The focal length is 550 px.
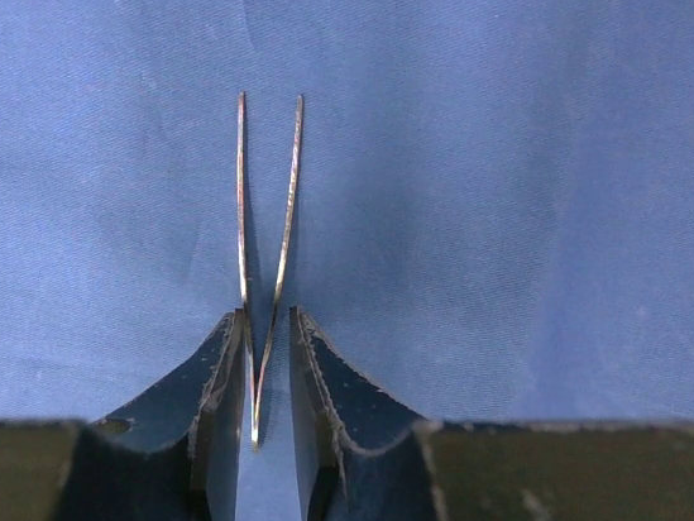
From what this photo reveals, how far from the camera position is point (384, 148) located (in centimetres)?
14.2

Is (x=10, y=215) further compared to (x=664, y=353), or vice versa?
(x=664, y=353)

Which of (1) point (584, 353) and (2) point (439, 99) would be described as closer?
(2) point (439, 99)

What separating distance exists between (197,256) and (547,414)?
0.11 metres

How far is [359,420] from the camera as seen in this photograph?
3.05 inches

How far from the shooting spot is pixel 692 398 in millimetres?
166

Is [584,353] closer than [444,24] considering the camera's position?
No

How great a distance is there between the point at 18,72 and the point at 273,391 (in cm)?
11.1

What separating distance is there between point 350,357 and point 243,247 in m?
0.04

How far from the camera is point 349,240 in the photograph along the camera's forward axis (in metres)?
0.15

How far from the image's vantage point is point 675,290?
0.515 ft

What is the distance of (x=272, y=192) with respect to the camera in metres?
0.14

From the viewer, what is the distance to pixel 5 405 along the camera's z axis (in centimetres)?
15.6

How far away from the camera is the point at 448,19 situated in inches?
5.31

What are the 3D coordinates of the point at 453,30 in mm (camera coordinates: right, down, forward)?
(25, -55, 136)

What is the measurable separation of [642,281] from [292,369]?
9.6 centimetres

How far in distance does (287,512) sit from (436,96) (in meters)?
0.13

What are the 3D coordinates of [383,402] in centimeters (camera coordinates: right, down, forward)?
(0.5, 2.2, 8.7)

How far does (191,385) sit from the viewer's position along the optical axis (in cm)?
8.9

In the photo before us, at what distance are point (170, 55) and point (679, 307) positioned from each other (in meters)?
0.15

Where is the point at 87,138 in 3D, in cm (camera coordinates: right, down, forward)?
(-6.8, -3.2, 13.6)
